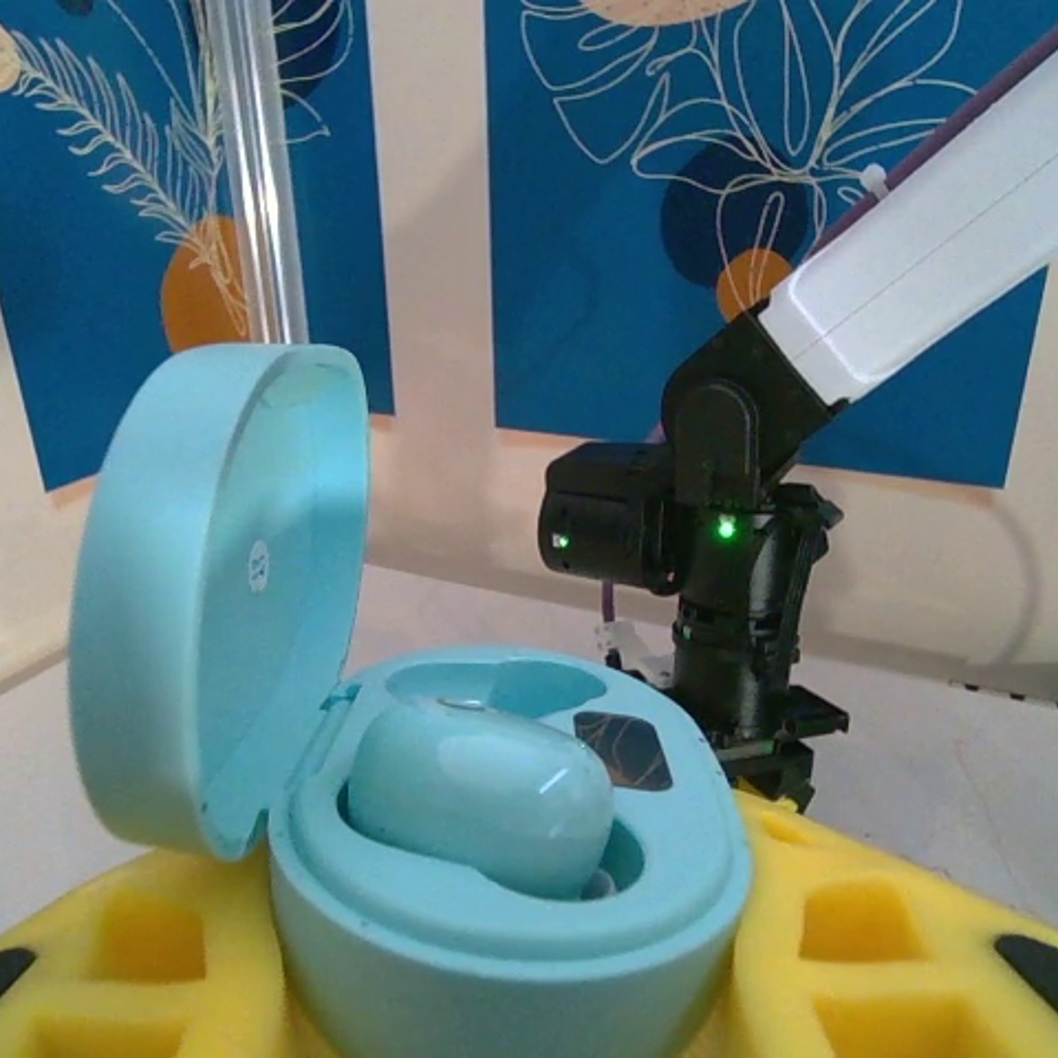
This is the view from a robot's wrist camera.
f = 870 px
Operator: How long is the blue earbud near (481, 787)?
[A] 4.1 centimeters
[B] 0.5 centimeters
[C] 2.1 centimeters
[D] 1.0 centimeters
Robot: C
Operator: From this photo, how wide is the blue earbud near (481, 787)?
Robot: 1.2 centimeters
